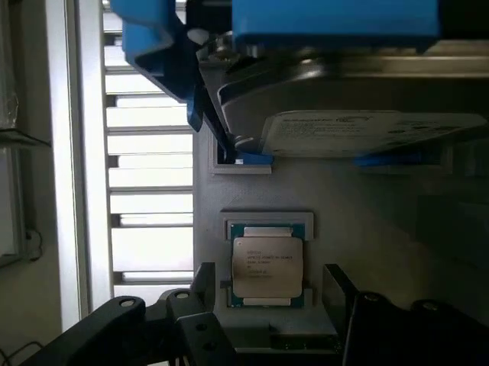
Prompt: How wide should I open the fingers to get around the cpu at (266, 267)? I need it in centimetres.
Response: 4.3 cm

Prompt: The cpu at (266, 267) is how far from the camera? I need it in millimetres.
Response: 181 mm

